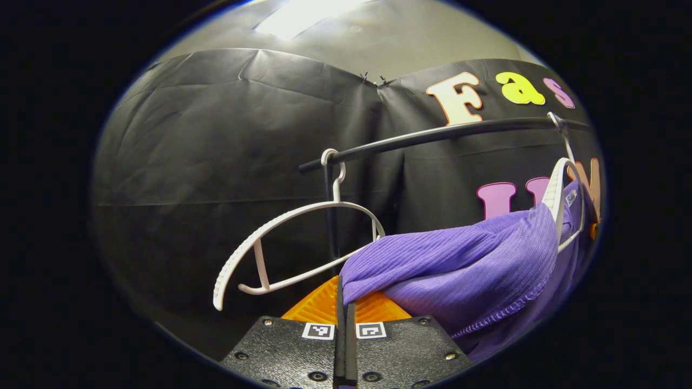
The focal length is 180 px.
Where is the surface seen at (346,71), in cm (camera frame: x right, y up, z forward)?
(0.2, 74.8, 66.8)

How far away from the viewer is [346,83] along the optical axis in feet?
2.10

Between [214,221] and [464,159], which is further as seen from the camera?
[464,159]

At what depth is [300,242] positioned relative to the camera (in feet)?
1.19

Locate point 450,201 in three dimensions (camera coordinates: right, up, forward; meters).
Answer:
(0.373, -0.014, 0.537)

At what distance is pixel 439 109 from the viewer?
588 mm

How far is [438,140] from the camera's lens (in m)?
0.17

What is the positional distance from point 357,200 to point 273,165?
26.6 centimetres

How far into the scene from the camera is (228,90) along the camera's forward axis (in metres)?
0.29

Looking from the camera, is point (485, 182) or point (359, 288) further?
point (485, 182)

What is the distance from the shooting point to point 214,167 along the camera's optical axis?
0.26 metres

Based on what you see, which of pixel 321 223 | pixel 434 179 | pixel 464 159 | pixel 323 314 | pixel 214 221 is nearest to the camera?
pixel 323 314

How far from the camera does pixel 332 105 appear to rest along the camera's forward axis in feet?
1.77

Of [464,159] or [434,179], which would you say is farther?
[434,179]

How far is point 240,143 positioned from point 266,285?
323mm

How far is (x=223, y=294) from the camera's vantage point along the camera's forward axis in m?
0.08

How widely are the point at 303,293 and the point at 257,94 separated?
0.61m

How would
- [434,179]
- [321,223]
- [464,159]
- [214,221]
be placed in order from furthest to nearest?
[434,179] > [464,159] > [321,223] > [214,221]

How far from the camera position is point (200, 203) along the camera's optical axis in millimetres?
237

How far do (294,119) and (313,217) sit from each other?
0.995ft

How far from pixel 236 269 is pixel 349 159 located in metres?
0.32

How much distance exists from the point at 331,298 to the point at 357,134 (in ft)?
1.95

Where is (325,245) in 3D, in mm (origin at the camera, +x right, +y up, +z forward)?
(-49, -130, 399)
